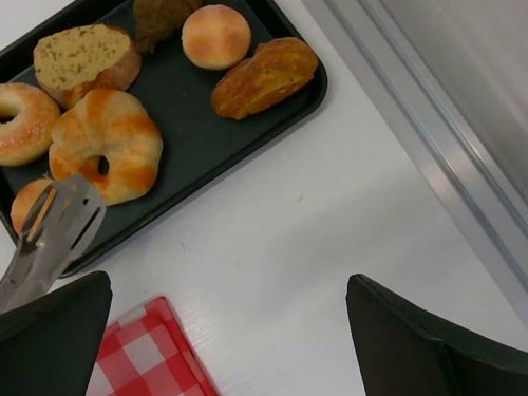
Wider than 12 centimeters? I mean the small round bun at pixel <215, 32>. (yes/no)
no
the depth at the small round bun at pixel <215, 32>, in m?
0.389 meters
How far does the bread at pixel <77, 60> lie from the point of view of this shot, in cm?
41.3 centimeters
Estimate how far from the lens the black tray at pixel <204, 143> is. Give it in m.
0.416 meters
